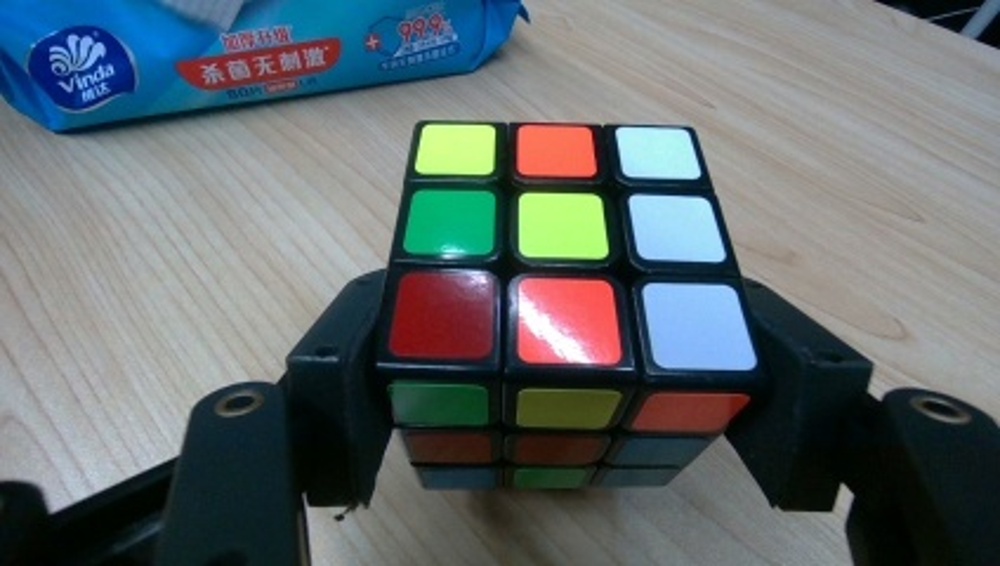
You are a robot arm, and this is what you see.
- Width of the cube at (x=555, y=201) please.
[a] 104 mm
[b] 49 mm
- [b] 49 mm
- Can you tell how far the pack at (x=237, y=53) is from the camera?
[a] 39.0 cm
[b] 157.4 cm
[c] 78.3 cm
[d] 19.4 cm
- [d] 19.4 cm
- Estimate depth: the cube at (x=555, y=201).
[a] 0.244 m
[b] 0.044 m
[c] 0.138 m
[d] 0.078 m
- [d] 0.078 m
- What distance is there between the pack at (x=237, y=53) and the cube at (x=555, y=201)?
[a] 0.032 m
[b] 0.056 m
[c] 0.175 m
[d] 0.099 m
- [c] 0.175 m
